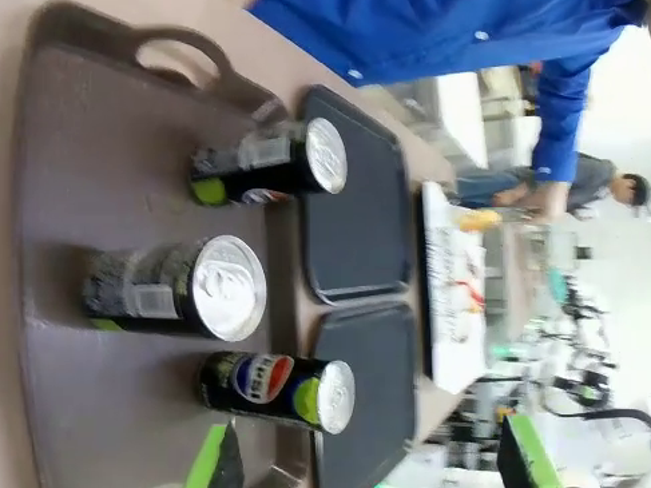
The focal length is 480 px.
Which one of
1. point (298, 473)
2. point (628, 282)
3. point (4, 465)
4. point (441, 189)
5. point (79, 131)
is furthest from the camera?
point (628, 282)

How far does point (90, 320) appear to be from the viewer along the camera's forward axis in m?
0.293

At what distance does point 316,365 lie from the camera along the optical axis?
326 millimetres

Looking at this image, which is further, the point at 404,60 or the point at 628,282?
the point at 628,282

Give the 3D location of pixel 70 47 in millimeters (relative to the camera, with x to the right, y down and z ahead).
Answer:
(-175, -136, 282)

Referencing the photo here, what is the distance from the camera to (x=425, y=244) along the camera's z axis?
2.792 feet

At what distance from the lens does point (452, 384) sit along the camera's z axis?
957 mm

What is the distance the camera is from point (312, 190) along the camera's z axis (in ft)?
1.120

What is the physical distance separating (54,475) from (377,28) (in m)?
0.607

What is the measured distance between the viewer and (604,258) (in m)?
3.922

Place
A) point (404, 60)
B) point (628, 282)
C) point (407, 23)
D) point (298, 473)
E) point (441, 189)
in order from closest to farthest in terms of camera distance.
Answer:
point (298, 473), point (407, 23), point (404, 60), point (441, 189), point (628, 282)

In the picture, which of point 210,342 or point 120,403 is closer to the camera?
point 120,403

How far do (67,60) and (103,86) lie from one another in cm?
3.6

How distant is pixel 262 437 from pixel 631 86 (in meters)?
3.726

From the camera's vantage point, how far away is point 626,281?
12.499ft

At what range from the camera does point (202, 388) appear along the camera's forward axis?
1.198ft

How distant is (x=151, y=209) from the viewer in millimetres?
350

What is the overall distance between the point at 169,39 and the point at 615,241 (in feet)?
14.828

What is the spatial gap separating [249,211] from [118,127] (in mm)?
160

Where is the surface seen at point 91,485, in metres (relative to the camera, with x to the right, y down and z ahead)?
(-0.160, 0.159, 0.271)

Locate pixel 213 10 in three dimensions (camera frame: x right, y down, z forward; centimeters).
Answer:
(-11.1, -22.9, 42.9)

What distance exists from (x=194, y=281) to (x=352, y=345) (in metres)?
0.415

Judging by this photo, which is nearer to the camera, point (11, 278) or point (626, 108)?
point (11, 278)
